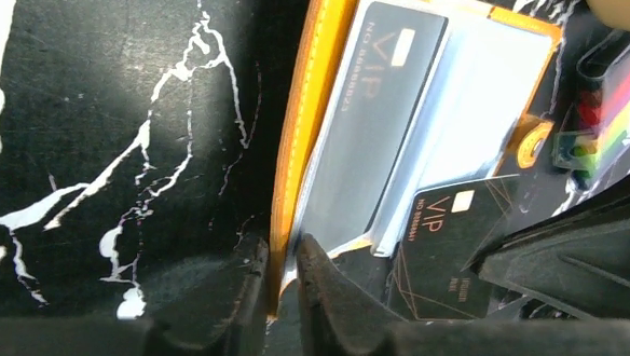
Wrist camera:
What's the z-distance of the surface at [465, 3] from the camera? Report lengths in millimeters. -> 154 millimeters.
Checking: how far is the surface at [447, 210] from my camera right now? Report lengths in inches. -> 8.4 inches.
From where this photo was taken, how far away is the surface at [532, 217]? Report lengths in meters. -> 0.318 meters.
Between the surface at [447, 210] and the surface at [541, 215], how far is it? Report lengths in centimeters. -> 14.9 centimeters.
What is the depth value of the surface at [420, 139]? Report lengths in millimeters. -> 177 millimeters.
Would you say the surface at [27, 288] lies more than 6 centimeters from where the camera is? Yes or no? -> Yes.
